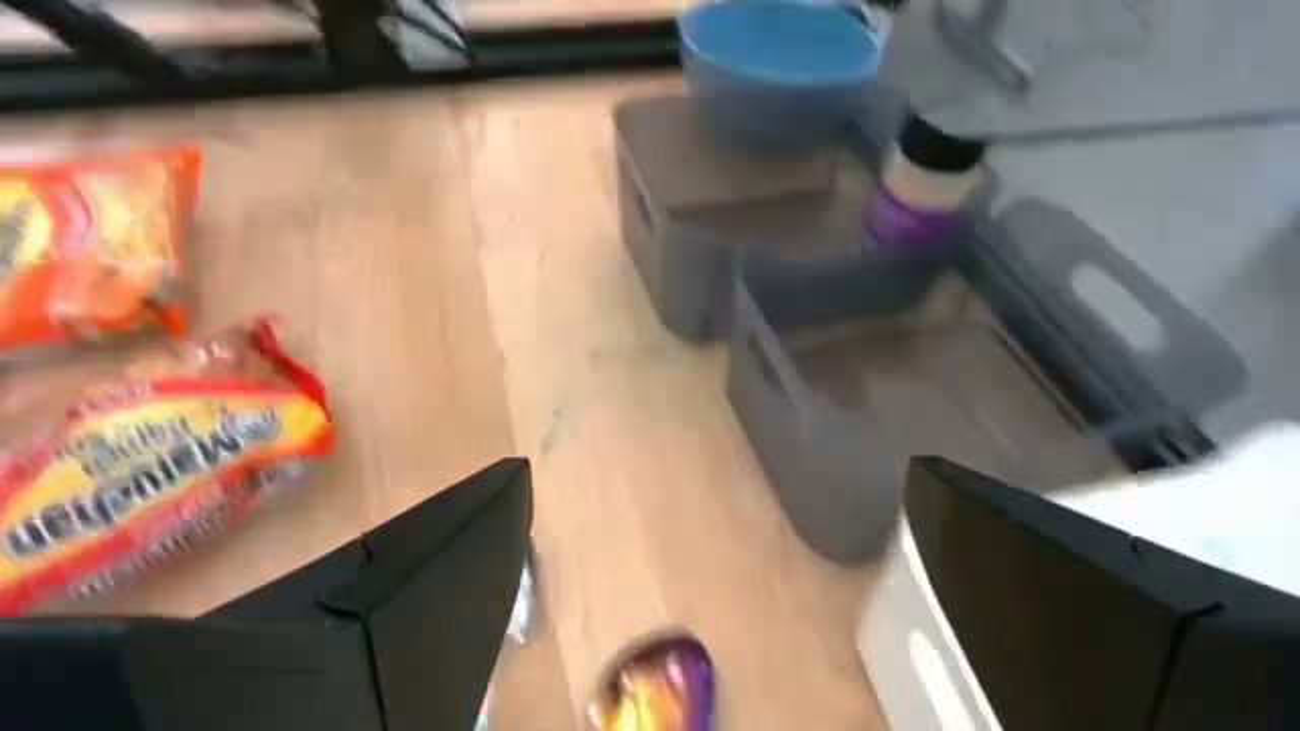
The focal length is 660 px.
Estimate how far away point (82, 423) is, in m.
0.258
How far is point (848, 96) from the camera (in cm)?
44.5
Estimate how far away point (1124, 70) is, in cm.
268.8
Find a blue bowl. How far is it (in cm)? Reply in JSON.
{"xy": [778, 57], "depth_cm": 52.9}
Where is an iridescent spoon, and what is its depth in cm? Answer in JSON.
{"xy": [657, 693], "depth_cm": 24.1}
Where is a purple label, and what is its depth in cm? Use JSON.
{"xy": [904, 226], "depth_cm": 35.7}
